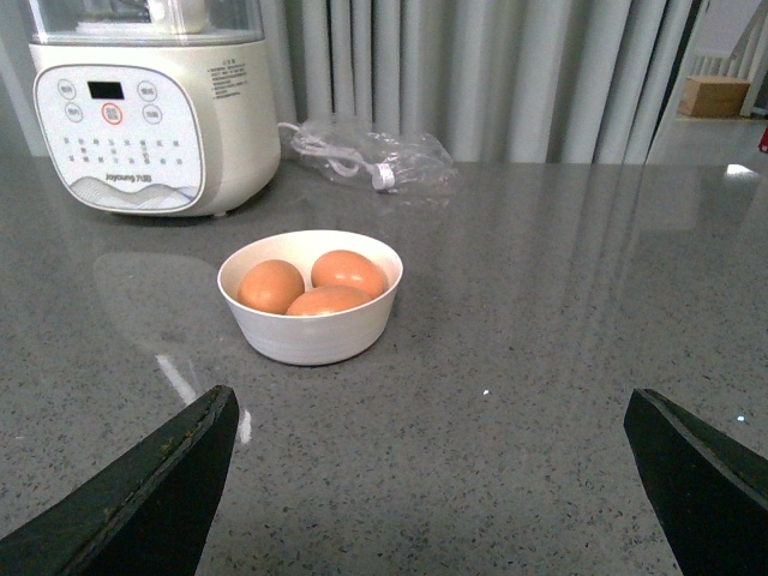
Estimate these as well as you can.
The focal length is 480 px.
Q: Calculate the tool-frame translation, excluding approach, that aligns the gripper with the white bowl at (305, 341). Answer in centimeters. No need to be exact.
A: left by 5 centimeters, then down by 9 centimeters
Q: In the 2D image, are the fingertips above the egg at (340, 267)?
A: no
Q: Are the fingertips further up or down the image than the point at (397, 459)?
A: up
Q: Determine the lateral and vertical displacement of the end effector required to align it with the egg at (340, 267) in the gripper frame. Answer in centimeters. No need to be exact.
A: left by 4 centimeters, then down by 8 centimeters
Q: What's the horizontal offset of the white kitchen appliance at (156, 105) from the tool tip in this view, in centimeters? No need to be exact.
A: left by 21 centimeters
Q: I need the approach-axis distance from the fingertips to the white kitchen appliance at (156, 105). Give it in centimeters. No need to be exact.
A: ~36 centimeters
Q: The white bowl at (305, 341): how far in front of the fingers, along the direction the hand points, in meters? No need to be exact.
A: ~0.15 meters
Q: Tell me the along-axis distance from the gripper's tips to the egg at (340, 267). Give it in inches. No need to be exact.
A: ~9 inches
